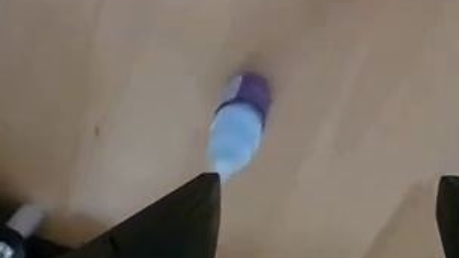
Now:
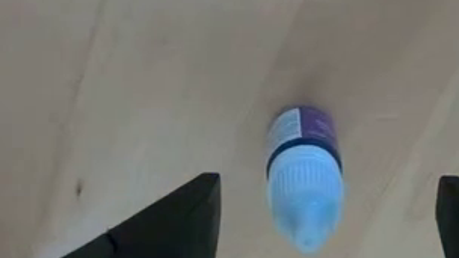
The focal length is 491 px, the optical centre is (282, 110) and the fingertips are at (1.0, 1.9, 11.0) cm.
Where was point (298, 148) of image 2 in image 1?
[231, 105]
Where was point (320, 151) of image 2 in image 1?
[250, 108]
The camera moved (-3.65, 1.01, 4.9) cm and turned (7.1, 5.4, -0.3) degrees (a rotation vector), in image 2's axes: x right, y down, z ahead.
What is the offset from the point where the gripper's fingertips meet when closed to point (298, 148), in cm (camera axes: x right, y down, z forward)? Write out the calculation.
Match in image 1: (231, 105)
Lens distortion: small
Without the rotation = (231, 105) rotated by (-7.1, -5.4, 0.3) degrees = (183, 166)
Shift in x = 183 - 298 = -115 px
Pixels from centre = 183 - 282 = -99 px
Depth = (focal length · move right - pixels from centre · move ahead) / shift = (491 · (-3.65) - (-99) · 4.9) / (-115) = (-1792.15 - (-485.1)) / (-115) = -1307.05 / (-115) = 11.4 cm
Right of the camera = (x - centre x) · depth / focal length = (298 - 282) · 11.4 / 491 = 0.4 cm
Down from the camera = (y - centre y) · depth / focal length = (148 - 110) · 11.4 / 491 = 0.9 cm
Offset = (right, down, depth) - fingertips = (0.4, 0.9, 11.4) - (1.0, 1.9, 11.0) = (-0.6, -1.0, 0.4) cm
If I closed now, would that point be between the fingertips? maybe
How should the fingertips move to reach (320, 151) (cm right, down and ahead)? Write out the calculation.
Match in image 1: (250, 108)
Lens distortion: small
Without the rotation = (250, 108) rotated by (-7.1, -5.4, 0.3) degrees = (202, 169)
Shift in x = 202 - 320 = -118 px
Pixels from centre = 202 - 282 = -80 px
Depth = (focal length · move right - pixels from centre · move ahead) / shift = (491 · (-3.65) - (-80) · 4.9) / (-118) = (-1792.15 - (-392)) / (-118) = -1400.15 / (-118) = 11.9 cm
Right of the camera = (x - centre x) · depth / focal length = (320 - 282) · 11.9 / 491 = 0.9 cm
Down from the camera = (y - centre y) · depth / focal length = (151 - 110) · 11.9 / 491 = 1.0 cm
Offset = (right, down, depth) - fingertips = (0.9, 1.0, 11.9) - (1.0, 1.9, 11.0) = (-0.1, -0.9, 0.9) cm
If I closed now, would that point be between the fingertips? maybe
